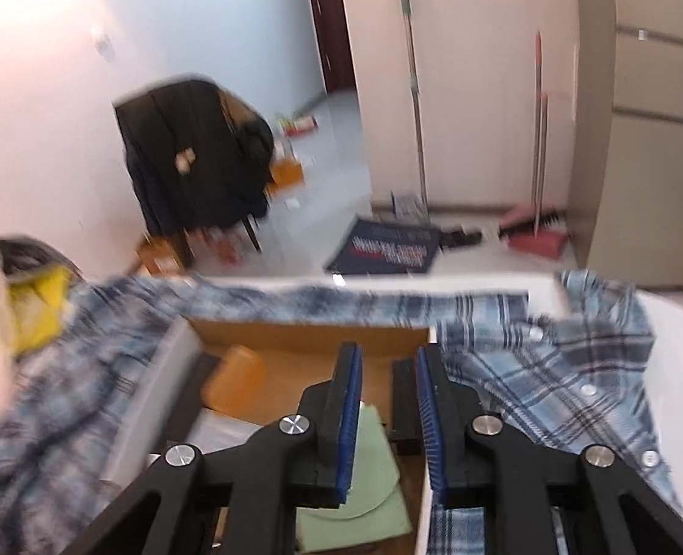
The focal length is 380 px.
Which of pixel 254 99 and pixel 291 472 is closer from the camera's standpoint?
pixel 291 472

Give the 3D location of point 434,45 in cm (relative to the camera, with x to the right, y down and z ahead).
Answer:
(35.0, -92.6, 125.8)

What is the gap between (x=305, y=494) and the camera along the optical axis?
0.224 feet

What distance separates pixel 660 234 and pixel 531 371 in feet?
3.972

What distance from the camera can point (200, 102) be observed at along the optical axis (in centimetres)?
125.8

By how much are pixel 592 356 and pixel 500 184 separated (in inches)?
58.11

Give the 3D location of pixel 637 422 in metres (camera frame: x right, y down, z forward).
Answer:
(0.214, 0.113, 0.198)

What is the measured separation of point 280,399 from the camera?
1.018 ft

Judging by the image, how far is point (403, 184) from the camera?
1730 mm

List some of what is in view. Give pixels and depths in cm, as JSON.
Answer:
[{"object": "plaid shirt", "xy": [557, 374], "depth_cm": 26.2}]

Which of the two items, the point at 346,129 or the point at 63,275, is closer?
the point at 63,275

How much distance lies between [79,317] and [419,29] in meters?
1.471

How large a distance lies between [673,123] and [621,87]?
0.219 metres

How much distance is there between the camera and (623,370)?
232mm

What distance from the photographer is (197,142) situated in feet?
4.312

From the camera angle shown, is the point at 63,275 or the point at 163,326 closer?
the point at 163,326

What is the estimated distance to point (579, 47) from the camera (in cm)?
102.2

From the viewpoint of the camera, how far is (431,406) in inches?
3.42
